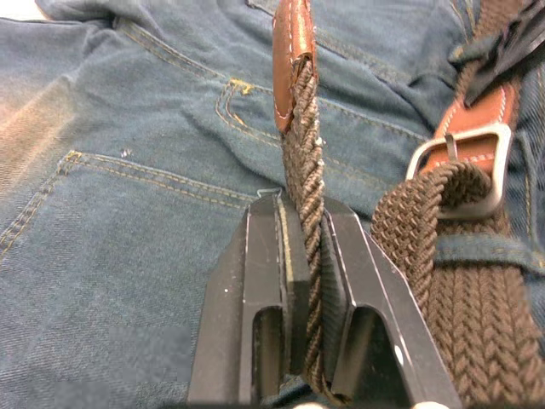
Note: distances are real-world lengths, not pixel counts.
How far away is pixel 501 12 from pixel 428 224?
0.592 feet

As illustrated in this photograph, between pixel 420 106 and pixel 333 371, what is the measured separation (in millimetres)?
166

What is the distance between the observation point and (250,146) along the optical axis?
0.190m

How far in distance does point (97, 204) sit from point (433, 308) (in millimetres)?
178

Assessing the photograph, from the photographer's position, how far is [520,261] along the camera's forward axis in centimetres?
10.3

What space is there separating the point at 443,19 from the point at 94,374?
0.962ft

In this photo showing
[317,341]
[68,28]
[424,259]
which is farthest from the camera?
[68,28]

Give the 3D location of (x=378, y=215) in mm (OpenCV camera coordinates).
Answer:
(40, 4, 123)

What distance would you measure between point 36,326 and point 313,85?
167mm

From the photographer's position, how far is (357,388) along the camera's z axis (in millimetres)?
61

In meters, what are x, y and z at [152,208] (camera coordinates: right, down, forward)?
(-0.064, 0.002, 0.184)

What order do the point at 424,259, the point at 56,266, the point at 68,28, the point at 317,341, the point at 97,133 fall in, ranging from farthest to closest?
the point at 68,28 > the point at 97,133 > the point at 56,266 > the point at 424,259 > the point at 317,341

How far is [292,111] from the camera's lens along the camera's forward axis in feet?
0.262

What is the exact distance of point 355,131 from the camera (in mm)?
185

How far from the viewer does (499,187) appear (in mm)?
120

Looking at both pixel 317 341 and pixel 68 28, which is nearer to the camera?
pixel 317 341

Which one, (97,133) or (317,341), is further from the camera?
(97,133)

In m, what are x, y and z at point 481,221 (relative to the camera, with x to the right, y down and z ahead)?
(0.076, 0.006, 0.118)

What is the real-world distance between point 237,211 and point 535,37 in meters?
0.160

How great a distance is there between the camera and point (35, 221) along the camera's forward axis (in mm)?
195

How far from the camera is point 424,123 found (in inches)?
7.22

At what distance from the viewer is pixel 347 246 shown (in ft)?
0.212

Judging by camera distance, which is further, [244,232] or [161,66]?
[161,66]
